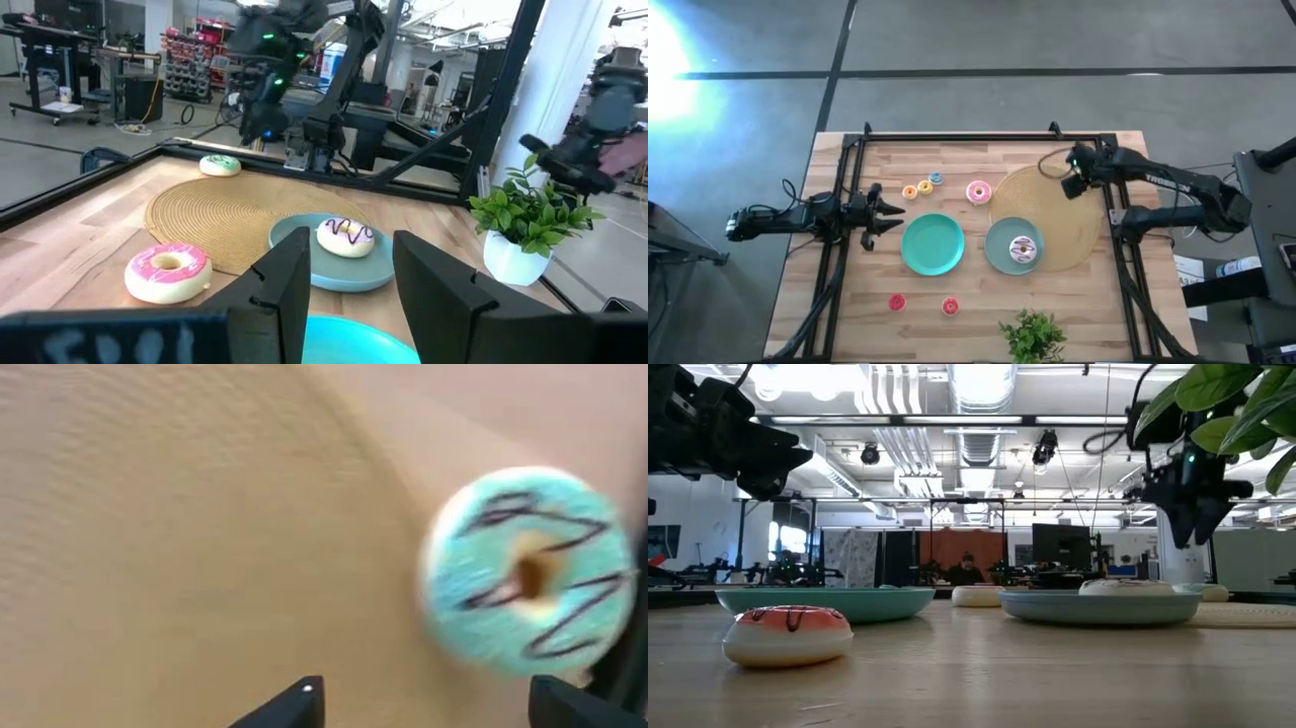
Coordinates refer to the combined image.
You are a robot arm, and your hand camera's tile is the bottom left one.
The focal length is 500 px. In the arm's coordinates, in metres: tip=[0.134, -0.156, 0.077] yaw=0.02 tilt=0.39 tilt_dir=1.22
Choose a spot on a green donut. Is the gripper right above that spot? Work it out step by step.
Green donut: pixel (530, 572)
Spot straight below the gripper: (379, 665)
Gap right in the picture ~ 0.061 m
Gap up in the picture ~ 0.039 m
Picture right, in the arm's axes = (cos(yaw), sin(yaw)) = (cos(0.02), sin(0.02)) = (1.000, 0.020)
Picture up, in the arm's axes = (-sin(yaw), cos(yaw)) = (-0.020, 1.000)
Move = gap right * picture right + gap up * picture up = 0.061 * (1.000, 0.020) + 0.039 * (-0.020, 1.000) = (0.060, 0.040) m
New position = tip + move = (0.134, -0.156) + (0.060, 0.040) = (0.194, -0.116) m
Length of the move = sqrt(0.060**2 + 0.040**2) = 0.072 m
Lined up (within 0.02 m)? 0.072 >= 0.02, so no
